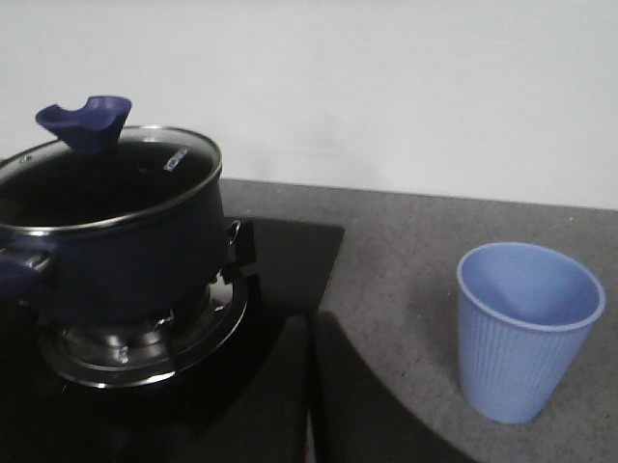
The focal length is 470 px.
Q1. Say how far the tool tip is from the pot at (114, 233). Give it in centimetres. Reply in plain English.
A1. I'd put it at 21.5cm.

Q2. In gripper-forward terms, how far away is the pale blue ribbed cup from the tips in centimetres? Reply in plain English.
A2. 18.7cm along the approach axis.

Q3. Tell me the sideways offset of the pale blue ribbed cup relative to the end effector. Give it in centimetres. Reply in plain English.
A3. Roughly 15.3cm right.

